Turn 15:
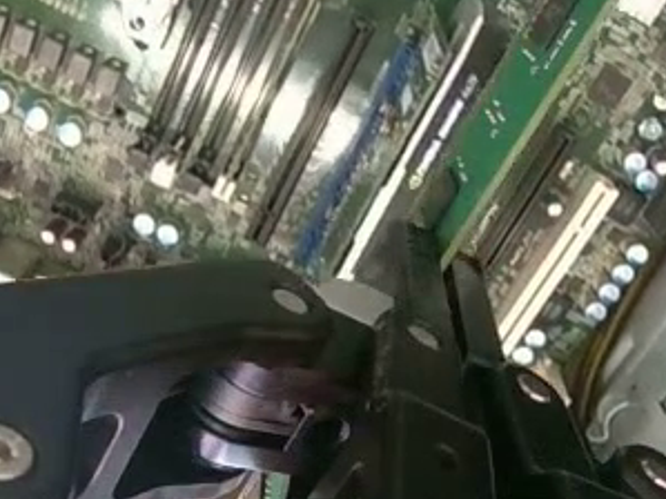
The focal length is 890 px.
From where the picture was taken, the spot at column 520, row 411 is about one hundred twenty-two millimetres away.
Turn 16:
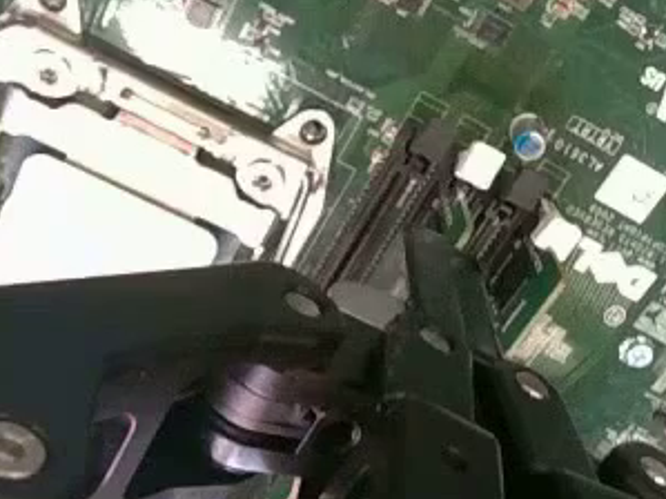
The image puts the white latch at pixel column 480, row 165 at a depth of one hundred seventy millimetres.
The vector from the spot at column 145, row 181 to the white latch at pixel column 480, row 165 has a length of sixty-eight millimetres.
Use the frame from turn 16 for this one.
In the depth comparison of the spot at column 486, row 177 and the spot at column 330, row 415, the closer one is the spot at column 330, row 415.
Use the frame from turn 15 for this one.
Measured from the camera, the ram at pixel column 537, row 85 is one hundred sixty-three millimetres away.
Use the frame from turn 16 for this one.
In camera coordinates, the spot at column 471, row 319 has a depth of one hundred forty-four millimetres.
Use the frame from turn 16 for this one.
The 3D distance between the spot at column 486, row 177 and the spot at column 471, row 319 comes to thirty-eight millimetres.
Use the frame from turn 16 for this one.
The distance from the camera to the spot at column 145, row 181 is one hundred eighty-five millimetres.
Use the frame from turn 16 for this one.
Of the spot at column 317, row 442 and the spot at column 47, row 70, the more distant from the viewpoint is the spot at column 47, row 70.
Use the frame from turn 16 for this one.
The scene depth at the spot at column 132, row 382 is ninety-five millimetres.
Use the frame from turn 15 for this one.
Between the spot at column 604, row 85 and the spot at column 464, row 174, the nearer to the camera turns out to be the spot at column 464, row 174.
